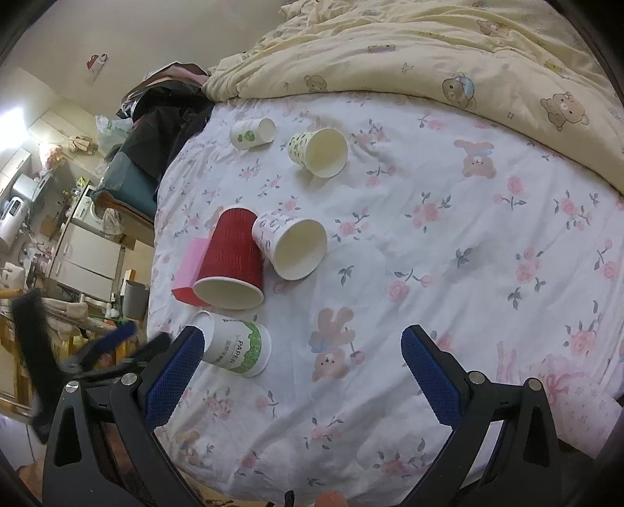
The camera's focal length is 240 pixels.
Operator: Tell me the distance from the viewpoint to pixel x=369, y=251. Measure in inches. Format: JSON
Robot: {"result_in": 9.8}
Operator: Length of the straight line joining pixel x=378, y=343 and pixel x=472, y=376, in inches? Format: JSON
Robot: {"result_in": 5.7}
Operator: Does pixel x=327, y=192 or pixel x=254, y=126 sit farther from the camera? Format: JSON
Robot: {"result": "pixel x=254, y=126"}
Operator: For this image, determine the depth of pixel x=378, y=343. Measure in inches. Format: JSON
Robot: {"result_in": 8.0}
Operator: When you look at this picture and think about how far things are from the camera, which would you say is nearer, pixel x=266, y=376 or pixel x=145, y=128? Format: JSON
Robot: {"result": "pixel x=266, y=376"}
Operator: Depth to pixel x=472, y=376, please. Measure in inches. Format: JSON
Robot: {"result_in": 2.5}
